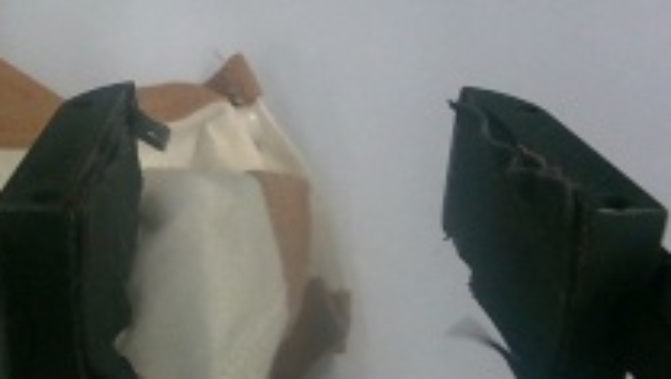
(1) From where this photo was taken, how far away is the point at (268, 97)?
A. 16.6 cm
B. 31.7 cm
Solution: A
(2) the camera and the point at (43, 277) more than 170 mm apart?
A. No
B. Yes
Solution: A
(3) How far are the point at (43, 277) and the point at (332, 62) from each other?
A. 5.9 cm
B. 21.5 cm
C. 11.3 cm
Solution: C
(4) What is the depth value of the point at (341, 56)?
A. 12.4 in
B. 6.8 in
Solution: B
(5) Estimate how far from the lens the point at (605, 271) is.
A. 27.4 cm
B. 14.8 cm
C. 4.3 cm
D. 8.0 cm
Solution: D
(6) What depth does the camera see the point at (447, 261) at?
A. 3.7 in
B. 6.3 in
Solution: B
